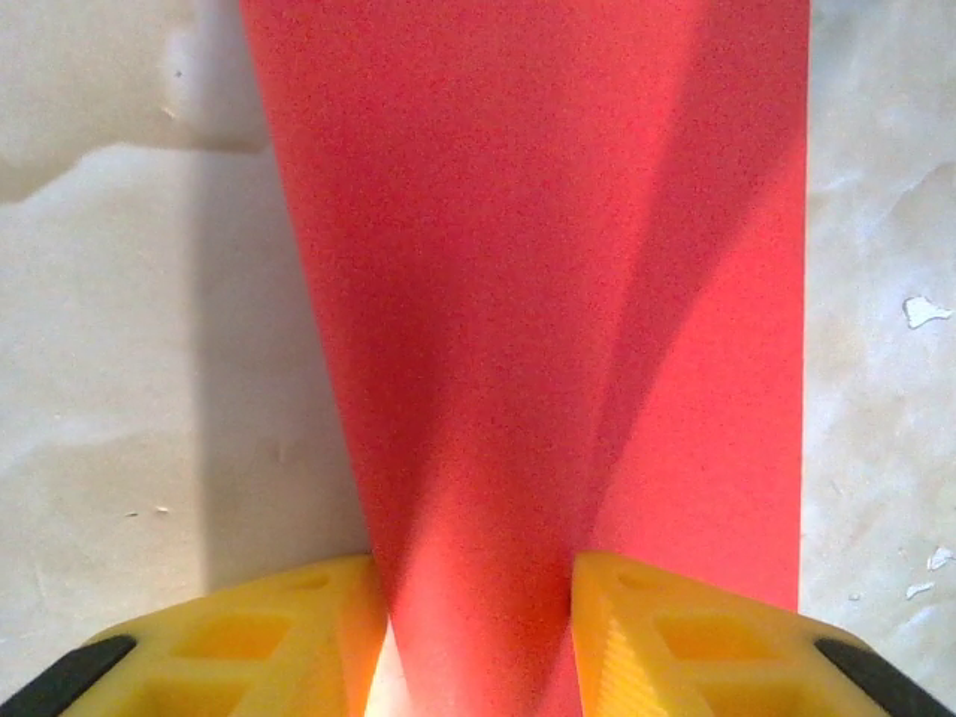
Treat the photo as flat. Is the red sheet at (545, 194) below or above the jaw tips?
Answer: above
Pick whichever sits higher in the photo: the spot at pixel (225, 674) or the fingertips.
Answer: the fingertips
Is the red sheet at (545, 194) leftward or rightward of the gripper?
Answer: right
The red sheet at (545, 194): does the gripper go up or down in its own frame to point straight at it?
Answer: up
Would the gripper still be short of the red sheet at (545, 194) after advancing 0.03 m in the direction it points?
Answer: nope
